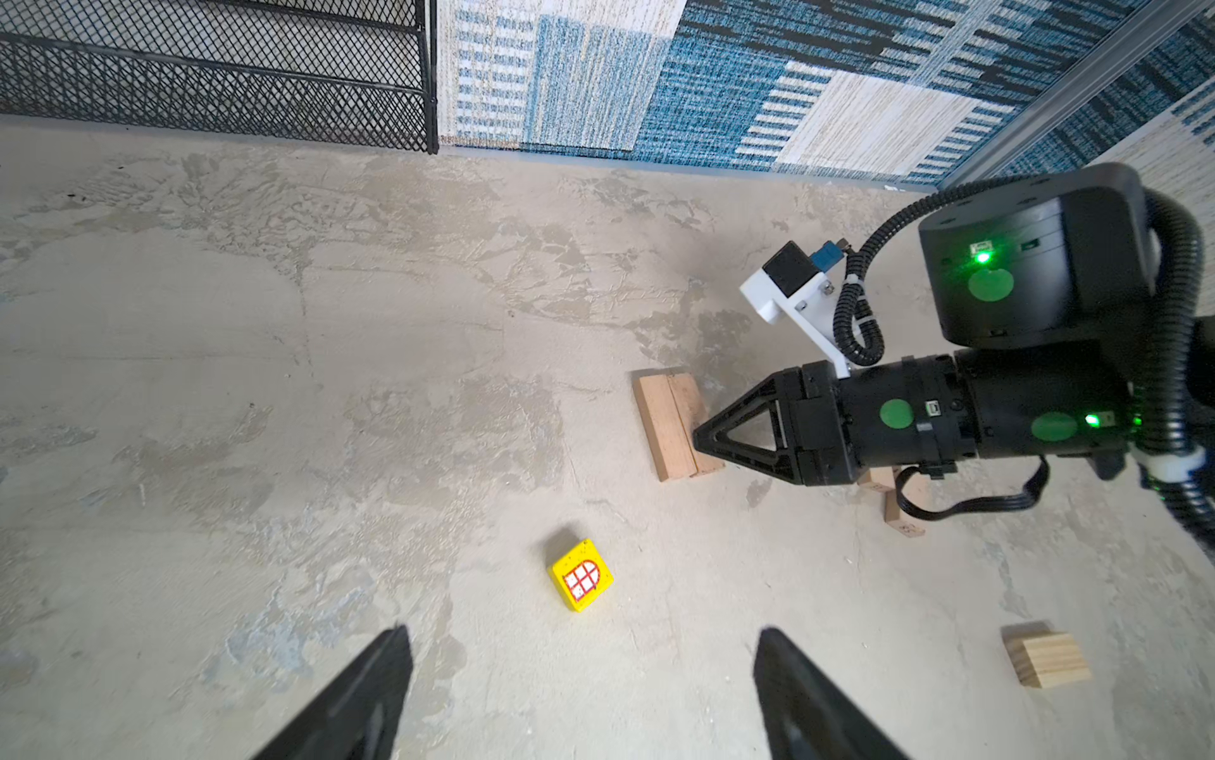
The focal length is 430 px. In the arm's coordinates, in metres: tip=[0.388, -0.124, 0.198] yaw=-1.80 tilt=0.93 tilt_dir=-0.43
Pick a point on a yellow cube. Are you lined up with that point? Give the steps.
Yellow cube: at (581, 576)
Going straight down, the gripper lands at: (500, 593)
Gap right in the image: about 0.046 m
Gap up in the image: about 0.009 m
Image right, in the arm's axes = (cos(yaw), sin(yaw)) = (cos(-1.80), sin(-1.80)) = (-0.227, -0.974)
Image up, in the arm's axes = (-sin(yaw), cos(yaw)) = (0.974, -0.227)
Move = gap right * image right + gap up * image up = 0.046 * (-0.227, -0.974) + 0.009 * (0.974, -0.227) = (-0.002, -0.047) m
Target = tip + move = (0.388, -0.124) + (-0.002, -0.047) = (0.386, -0.171) m
Length of the move = sqrt((-0.002)^2 + (-0.047)^2) = 0.047 m
Lined up (within 0.02 m)? 0.047 >= 0.02, so no
